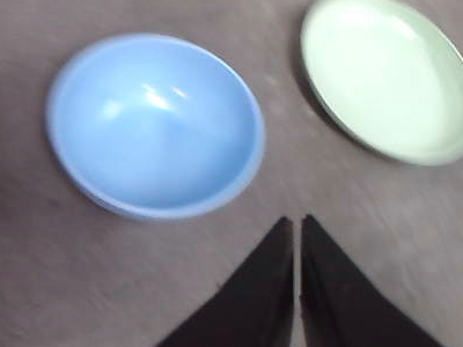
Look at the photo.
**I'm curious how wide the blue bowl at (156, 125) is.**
Approximately 14.0 cm.

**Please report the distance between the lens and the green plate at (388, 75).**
Its depth is about 53.7 cm.

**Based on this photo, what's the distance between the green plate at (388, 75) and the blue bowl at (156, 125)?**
Close to 24.9 cm.

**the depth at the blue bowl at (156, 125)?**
It's about 39.2 cm away.

